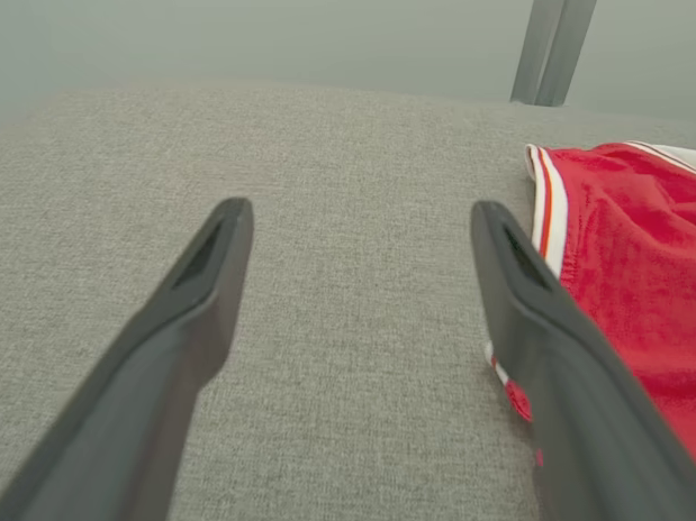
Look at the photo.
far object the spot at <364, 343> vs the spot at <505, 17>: the spot at <505, 17>
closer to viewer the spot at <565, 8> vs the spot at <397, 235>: the spot at <397, 235>
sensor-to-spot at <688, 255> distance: 230 millimeters
